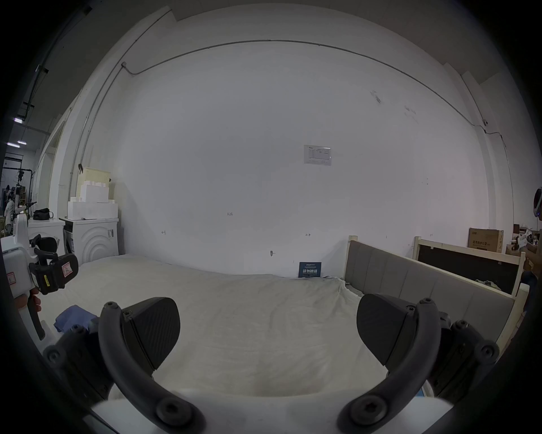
point [353, 324] depth estimate	0.53 m
point [283, 101] distance from viewpoint	1.19 m
point [161, 242] depth estimate	1.24 m
point [279, 224] depth estimate	1.21 m
point [295, 97] depth value	1.19 m
point [292, 183] depth	1.21 m
